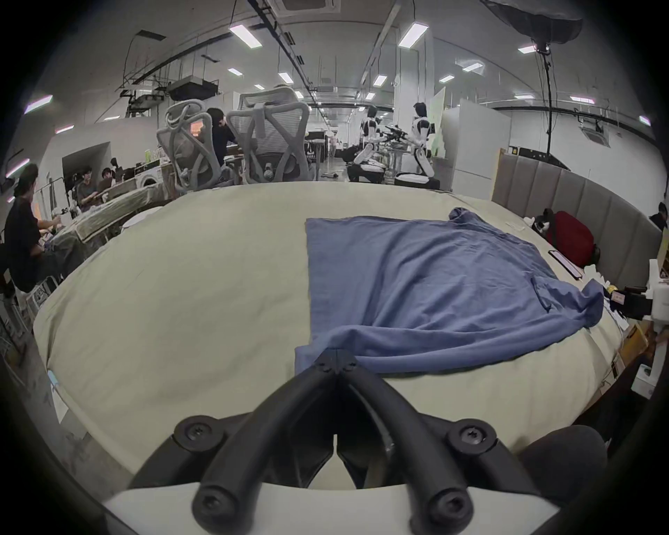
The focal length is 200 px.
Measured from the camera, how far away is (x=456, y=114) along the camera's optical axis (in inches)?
83.83

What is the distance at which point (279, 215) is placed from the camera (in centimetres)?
52.1

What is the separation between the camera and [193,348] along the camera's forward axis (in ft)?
0.57

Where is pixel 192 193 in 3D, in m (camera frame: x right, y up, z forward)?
(-0.842, 0.440, 0.927)

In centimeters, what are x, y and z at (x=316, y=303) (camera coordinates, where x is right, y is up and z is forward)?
(-2.4, -4.5, 24.5)

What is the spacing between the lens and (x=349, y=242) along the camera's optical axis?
38.0 cm

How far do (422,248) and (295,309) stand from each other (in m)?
0.26

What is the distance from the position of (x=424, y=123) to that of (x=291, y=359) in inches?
127.51

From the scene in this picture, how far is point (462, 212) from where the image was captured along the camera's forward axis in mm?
527

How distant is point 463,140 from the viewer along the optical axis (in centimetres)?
221.9

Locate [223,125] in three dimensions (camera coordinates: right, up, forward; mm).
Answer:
(-940, 1198, 1216)

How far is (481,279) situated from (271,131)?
120.3cm

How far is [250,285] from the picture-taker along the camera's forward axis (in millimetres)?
272

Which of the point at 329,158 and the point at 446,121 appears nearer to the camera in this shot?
the point at 446,121

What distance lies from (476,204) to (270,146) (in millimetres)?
1212

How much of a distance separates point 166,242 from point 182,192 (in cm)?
121.2

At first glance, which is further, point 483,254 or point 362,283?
point 483,254

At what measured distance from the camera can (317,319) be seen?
223 mm

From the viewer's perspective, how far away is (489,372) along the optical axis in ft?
0.50

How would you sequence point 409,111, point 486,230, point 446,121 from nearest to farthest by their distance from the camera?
1. point 486,230
2. point 446,121
3. point 409,111

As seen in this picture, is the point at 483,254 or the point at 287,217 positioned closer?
the point at 483,254

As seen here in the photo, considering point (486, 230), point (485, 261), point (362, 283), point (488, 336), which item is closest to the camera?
point (488, 336)

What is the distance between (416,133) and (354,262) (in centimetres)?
304.5
